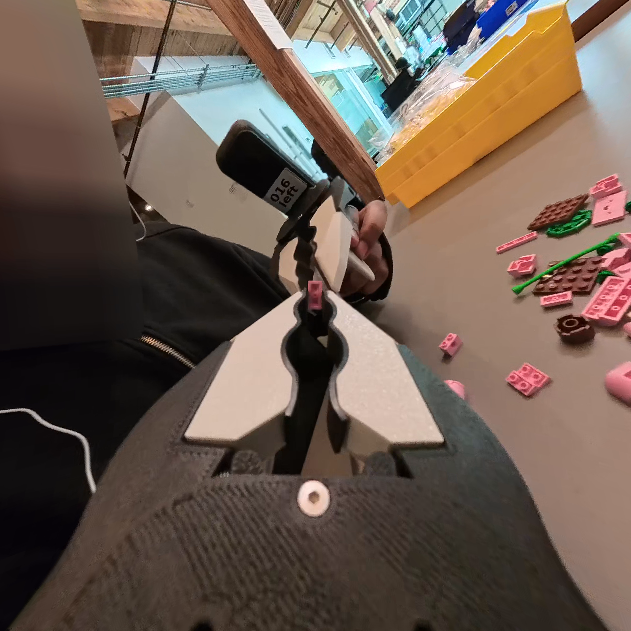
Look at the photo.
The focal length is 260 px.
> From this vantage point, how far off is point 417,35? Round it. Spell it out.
four hundred fifty-one centimetres
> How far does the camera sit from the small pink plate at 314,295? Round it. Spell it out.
fourteen centimetres
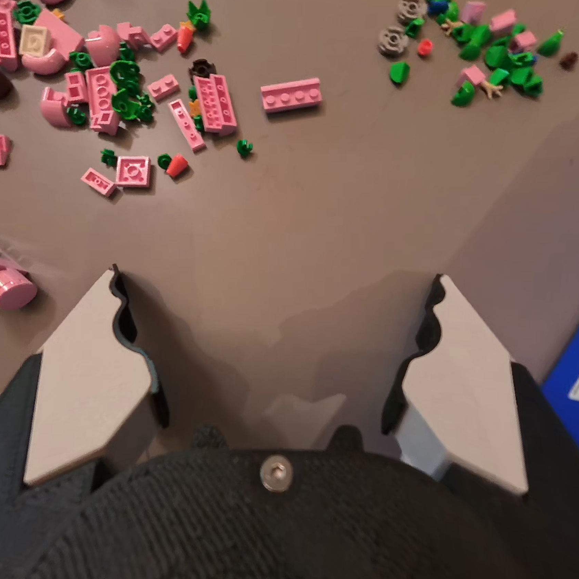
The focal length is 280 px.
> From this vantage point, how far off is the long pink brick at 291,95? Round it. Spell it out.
fifteen centimetres
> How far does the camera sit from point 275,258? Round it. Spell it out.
fourteen centimetres
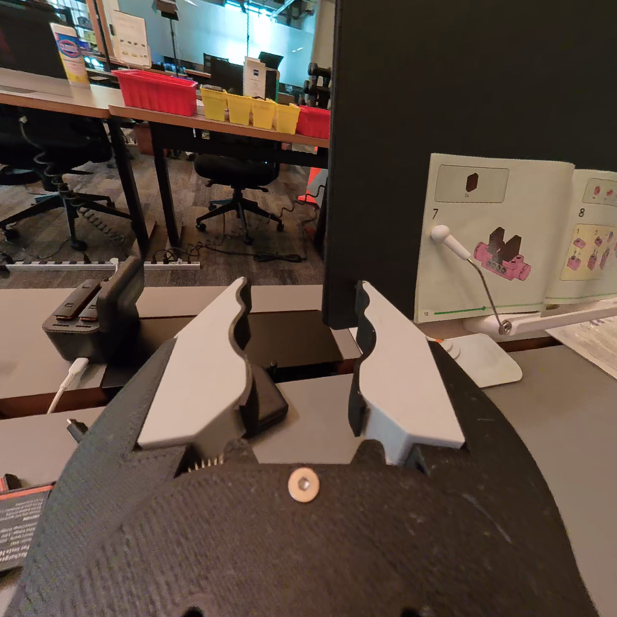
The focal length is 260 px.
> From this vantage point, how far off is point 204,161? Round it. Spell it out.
one hundred sixty-four centimetres
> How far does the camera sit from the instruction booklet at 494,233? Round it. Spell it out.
seventeen centimetres
